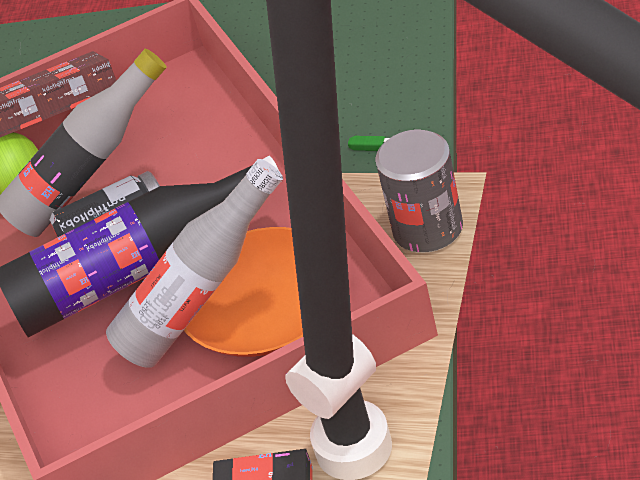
[request] Taking 10ft as the threshold, is the bottle at <76, 149> beyond it from the camera?
a: No
b: Yes
[reply] a
[request] depth of the plug at <366, 143>
a: 5.4ft
b: 1.9ft
c: 3.2ft
d: 9.1ft
[reply] a
[request] How much more distant from the viewpoint is the surface at <609, 122> than the surface at <276, 178>?
a: 4.4ft
b: 3.0ft
c: 6.3ft
d: 9.1ft
[reply] a
[request] What distance separates the surface at <282, 116> from the camera?
a: 3.3ft
b: 1.8ft
[reply] a
